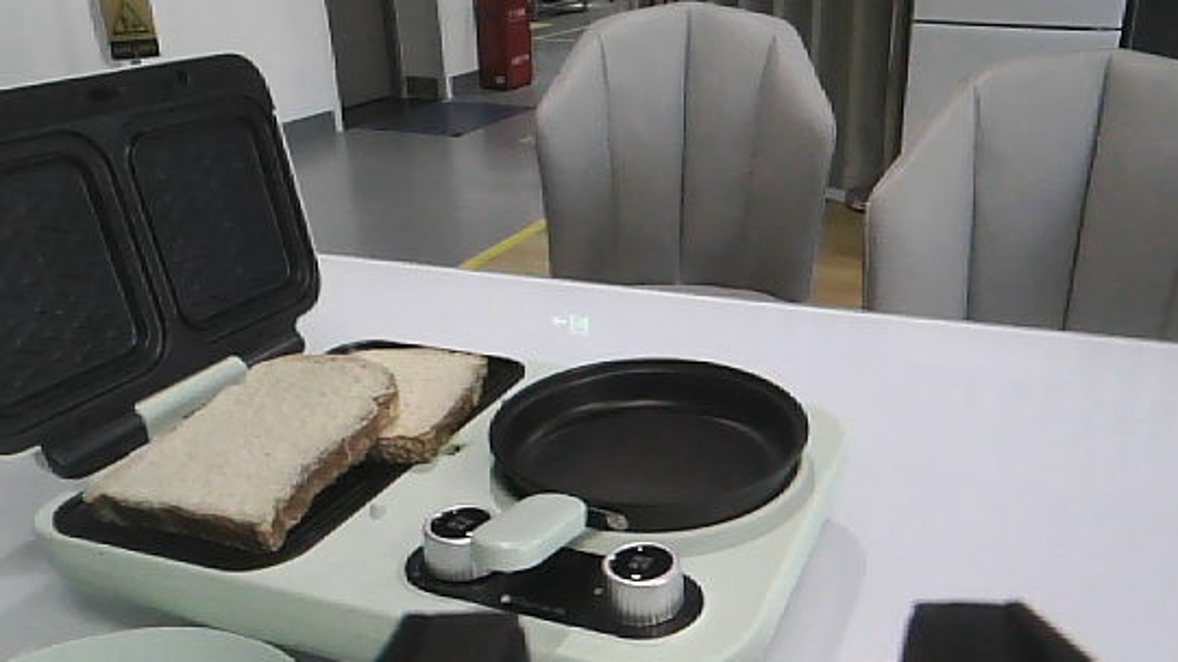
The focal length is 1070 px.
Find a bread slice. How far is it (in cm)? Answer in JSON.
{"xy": [240, 471], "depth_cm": 50.4}
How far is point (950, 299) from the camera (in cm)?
131.0
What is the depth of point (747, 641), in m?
0.42
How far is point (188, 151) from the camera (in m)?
0.61
